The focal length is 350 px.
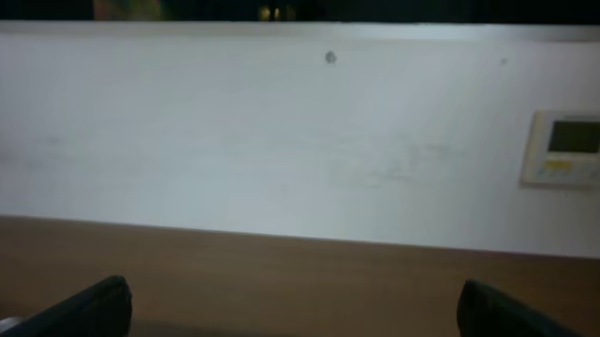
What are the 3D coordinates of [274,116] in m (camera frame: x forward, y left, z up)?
(0.623, 0.047, 0.095)

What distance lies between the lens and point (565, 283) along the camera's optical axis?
55.7 centimetres

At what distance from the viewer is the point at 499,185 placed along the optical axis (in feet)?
2.029

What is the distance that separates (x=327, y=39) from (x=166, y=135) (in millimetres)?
342

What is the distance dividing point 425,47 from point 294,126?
25.8 cm

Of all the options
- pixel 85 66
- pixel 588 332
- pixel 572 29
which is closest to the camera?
pixel 588 332

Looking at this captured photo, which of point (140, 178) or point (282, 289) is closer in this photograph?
point (282, 289)

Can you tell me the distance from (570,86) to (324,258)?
0.495 metres

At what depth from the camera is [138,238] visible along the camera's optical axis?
64.6 cm

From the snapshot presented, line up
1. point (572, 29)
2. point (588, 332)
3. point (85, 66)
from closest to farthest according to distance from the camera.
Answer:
1. point (588, 332)
2. point (572, 29)
3. point (85, 66)

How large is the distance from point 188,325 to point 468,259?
484 millimetres

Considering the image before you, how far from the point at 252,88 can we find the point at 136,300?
385mm

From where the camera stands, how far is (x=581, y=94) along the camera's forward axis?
564mm

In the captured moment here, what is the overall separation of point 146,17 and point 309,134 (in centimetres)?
36.2

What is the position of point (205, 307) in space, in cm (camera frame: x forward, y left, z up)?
(46.6, 13.0, -19.1)

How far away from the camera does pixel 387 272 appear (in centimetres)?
56.8

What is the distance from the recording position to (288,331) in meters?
0.430

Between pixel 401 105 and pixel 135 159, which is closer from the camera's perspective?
pixel 401 105

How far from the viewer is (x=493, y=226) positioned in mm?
639

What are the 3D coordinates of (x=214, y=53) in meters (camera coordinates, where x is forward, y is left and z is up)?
(0.603, 0.151, 0.203)

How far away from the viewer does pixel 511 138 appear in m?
0.596

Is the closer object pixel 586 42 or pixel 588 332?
pixel 588 332

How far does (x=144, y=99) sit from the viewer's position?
632 millimetres
